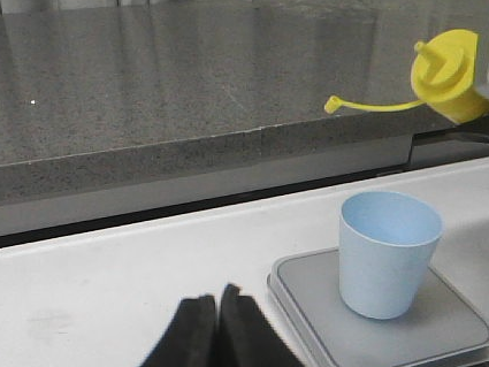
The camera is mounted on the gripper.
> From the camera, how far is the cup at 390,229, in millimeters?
Roughly 462 mm.
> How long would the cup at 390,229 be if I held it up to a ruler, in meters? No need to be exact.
It's 0.10 m long.
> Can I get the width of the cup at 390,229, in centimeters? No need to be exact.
Looks like 7 cm.
